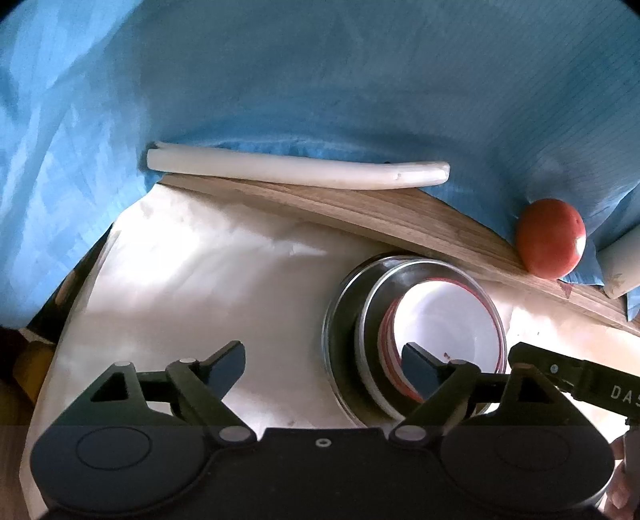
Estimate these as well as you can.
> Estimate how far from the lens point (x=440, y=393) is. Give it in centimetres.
About 7.4 centimetres
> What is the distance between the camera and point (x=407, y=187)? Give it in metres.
About 0.216 metres
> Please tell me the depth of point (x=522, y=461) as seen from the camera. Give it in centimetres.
About 4.0 centimetres
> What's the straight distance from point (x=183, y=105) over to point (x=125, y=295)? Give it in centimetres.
About 14.5 centimetres
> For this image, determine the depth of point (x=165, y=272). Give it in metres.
About 0.218 metres
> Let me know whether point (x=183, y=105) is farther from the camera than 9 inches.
No
